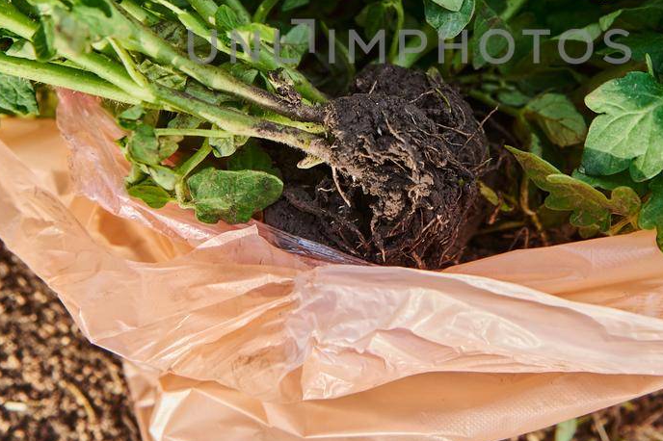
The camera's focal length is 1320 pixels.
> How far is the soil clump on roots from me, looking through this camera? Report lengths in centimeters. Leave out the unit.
48.7
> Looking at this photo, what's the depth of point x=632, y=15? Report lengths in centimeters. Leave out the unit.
51.3
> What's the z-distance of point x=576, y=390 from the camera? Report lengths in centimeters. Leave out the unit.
52.5
